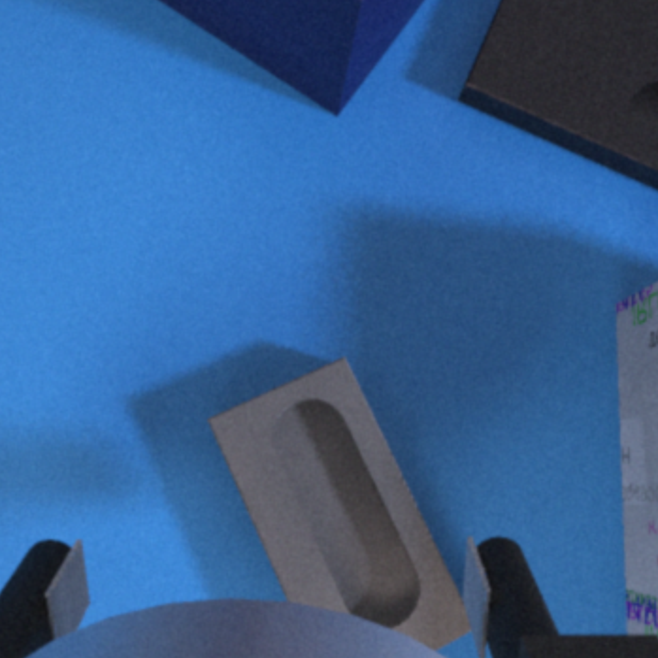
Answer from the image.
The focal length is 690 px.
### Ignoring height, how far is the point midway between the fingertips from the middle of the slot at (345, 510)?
2.0 centimeters.

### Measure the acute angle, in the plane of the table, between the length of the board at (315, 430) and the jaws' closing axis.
65 deg.

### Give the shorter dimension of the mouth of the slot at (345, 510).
1.8 centimeters.

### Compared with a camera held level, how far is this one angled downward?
75 deg.

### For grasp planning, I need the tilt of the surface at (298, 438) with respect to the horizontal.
0 deg.

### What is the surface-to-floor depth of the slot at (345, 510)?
0.6 centimeters.

